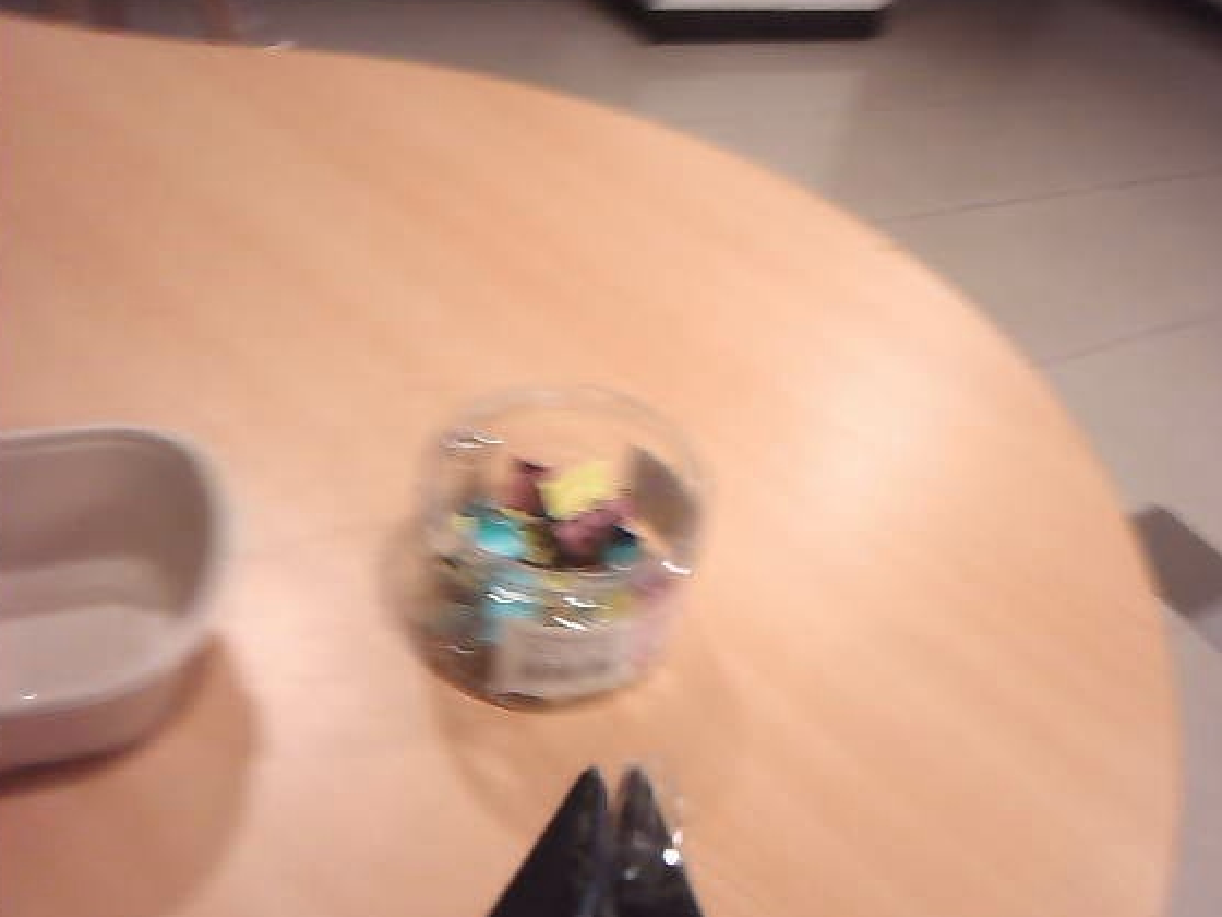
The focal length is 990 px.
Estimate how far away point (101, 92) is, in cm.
61.9
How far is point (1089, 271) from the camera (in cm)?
236.3
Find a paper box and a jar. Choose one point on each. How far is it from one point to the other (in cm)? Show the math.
Paper box: at (94, 584), depth ~ 33.8 cm
Jar: at (557, 538), depth ~ 35.7 cm
Gap across the image ~ 15.4 cm
Depth gap = 35.7 - 33.8 = 1.9 cm
Total distance = sqrt(gap across the image**2 + depth gap**2) = sqrt(15.4**2 + 1.9**2) = 15.5 cm
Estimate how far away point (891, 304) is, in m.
0.594
